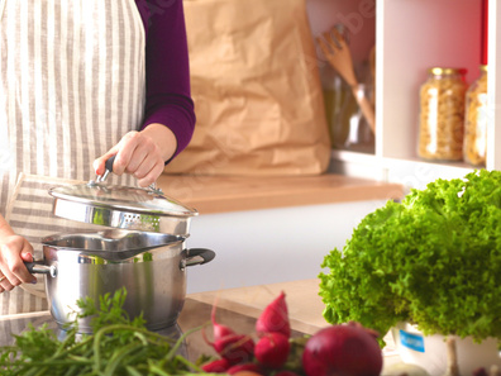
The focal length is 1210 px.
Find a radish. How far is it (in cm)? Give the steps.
Location: (230, 343)
Opposite edges: (211, 322), (249, 360)
Span in pixels = sqrt((249 - 211)^2 + (360 - 322)^2) = 54 px
Real span ≈ 6.3 cm
Depth = focal length * real span / span in pixels = 1210 * 6.3 / 54 = 141.2 cm
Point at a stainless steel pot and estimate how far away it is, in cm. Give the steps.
Location: (117, 271)
Opposite edges: (29, 270), (213, 258)
Span in pixels = sqrt((213 - 29)^2 + (270 - 258)^2) = 184 px
Real span ≈ 26.7 cm
Depth = focal length * real span / span in pixels = 1210 * 26.7 / 184 = 175.6 cm
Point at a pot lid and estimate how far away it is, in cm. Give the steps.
Location: (122, 206)
Opposite edges: (49, 193), (196, 214)
Span in pixels = sqrt((196 - 49)^2 + (214 - 193)^2) = 148 px
Real span ≈ 21.3 cm
Depth = focal length * real span / span in pixels = 1210 * 21.3 / 148 = 174.1 cm
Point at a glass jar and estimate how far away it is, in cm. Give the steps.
Location: (476, 120)
Opposite edges: (473, 165), (481, 66)
Span in pixels = sqrt((481 - 473)^2 + (165 - 66)^2) = 99 px
Real span ≈ 23.3 cm
Depth = focal length * real span / span in pixels = 1210 * 23.3 / 99 = 284.8 cm
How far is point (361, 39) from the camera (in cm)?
357.5
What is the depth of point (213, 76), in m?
3.337
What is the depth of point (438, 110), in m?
3.017
